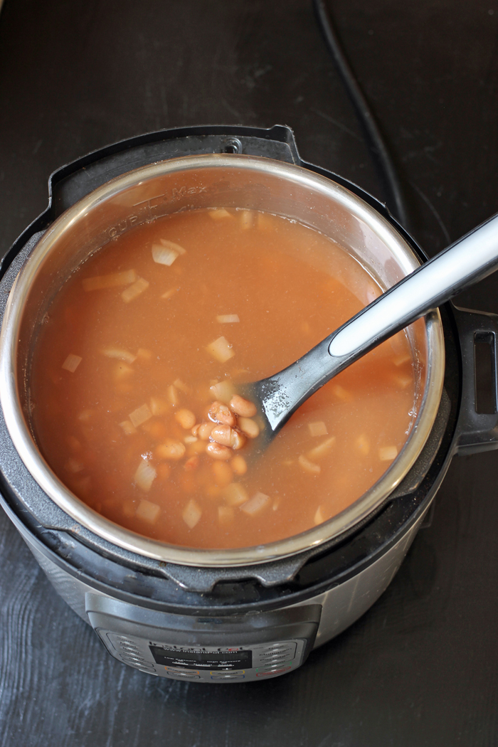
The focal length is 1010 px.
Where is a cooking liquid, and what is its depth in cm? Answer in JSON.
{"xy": [178, 368], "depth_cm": 63.8}
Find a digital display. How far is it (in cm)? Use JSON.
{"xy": [202, 659], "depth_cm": 57.0}
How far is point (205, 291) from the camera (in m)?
0.662
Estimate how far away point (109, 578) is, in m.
0.540
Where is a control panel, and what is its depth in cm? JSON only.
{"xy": [206, 640], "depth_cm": 55.0}
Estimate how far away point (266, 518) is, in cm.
59.2
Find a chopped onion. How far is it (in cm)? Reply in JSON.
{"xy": [109, 280], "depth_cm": 66.8}
